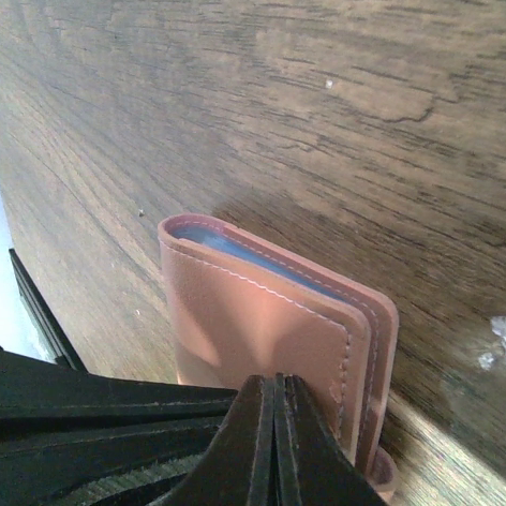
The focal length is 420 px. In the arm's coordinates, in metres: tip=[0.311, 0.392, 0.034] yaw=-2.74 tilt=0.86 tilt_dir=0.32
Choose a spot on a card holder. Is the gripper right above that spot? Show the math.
Card holder: pixel (255, 308)
Going straight down, the gripper lands at: (280, 395)
Offset right in the picture ≈ -0.008 m
Offset up in the picture ≈ 0.020 m
Picture right, in the arm's axes = (cos(yaw), sin(yaw)) = (cos(-2.74), sin(-2.74)) = (-0.920, -0.391)
Picture up, in the arm's axes = (-sin(yaw), cos(yaw)) = (0.391, -0.920)
Move = offset right × picture right + offset up × picture up = -0.008 × (-0.920, -0.391) + 0.020 × (0.391, -0.920) = (0.015, -0.015) m
New position = tip + move = (0.311, 0.392) + (0.015, -0.015) = (0.326, 0.377) m
Length of the move = √(0.015² + (-0.015)²) = 0.021 m
Lined up (within 0.02 m)? 0.021 ≥ 0.02, so no
